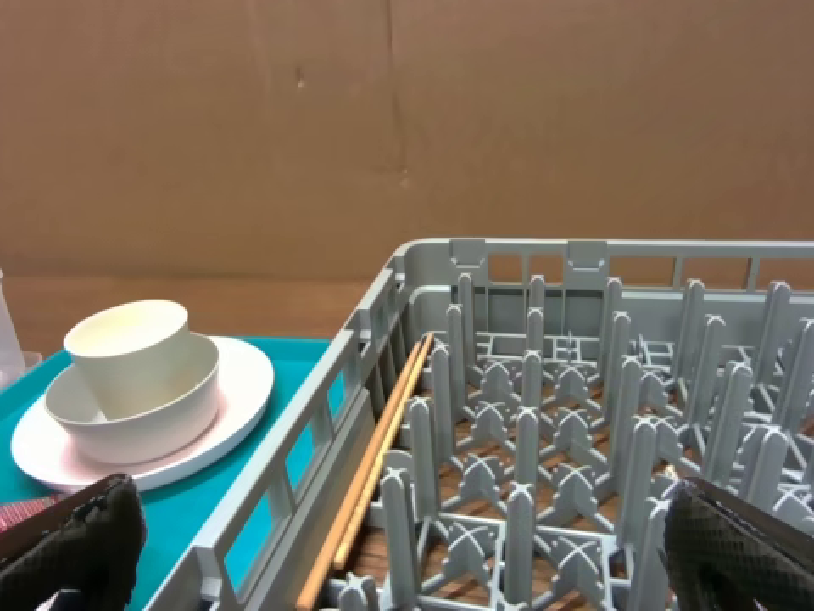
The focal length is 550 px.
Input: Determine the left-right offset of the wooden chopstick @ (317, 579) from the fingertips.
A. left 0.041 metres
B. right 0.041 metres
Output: A
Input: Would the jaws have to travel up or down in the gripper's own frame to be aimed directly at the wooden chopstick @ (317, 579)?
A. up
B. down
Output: B
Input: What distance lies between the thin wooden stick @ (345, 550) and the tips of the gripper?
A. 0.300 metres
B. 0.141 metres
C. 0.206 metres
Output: C
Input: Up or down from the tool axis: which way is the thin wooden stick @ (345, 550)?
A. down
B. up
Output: A
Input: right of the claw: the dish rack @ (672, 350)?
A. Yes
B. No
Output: A
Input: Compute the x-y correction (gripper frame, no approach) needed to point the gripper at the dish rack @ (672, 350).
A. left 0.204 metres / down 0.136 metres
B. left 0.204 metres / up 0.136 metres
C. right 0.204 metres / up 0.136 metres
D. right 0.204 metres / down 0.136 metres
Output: D
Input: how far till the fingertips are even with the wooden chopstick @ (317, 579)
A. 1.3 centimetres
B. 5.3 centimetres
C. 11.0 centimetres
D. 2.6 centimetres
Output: C
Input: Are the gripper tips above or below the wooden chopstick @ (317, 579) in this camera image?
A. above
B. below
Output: A
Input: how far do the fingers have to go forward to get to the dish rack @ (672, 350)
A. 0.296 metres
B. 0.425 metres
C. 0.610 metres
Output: A
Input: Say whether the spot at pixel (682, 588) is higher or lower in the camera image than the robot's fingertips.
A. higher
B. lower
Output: B
